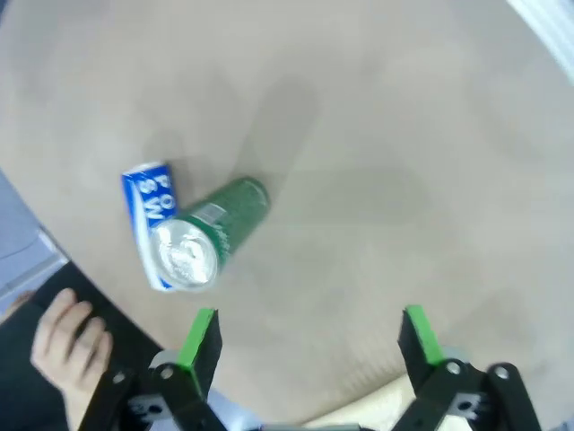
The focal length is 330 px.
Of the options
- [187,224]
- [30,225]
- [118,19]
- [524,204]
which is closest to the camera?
[187,224]

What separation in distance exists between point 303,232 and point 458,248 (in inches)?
6.19

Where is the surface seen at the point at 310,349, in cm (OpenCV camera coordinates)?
(3.0, 15.4, 37.0)

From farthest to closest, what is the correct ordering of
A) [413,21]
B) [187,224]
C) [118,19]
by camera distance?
[118,19] > [413,21] > [187,224]

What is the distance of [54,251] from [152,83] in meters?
1.860

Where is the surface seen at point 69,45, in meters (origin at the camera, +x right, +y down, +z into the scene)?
(-0.274, -0.222, 0.303)

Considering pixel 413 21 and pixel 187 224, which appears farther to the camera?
pixel 413 21

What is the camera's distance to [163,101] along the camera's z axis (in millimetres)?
304

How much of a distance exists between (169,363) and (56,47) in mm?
436

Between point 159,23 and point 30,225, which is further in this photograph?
point 30,225

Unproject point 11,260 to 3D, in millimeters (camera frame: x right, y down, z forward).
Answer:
(-1634, 235, 1428)

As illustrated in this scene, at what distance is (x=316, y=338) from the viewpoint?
0.363 m

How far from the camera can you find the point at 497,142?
0.249m

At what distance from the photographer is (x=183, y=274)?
8.16 inches

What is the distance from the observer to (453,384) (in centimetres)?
8.0

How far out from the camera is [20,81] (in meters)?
0.338

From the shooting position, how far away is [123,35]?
288 mm

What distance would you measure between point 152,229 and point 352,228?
0.645ft

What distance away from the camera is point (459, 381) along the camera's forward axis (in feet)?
0.267

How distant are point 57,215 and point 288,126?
1.179 feet

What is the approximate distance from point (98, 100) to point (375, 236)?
0.343 meters

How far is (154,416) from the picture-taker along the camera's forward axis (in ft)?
0.278

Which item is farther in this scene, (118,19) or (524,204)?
(118,19)
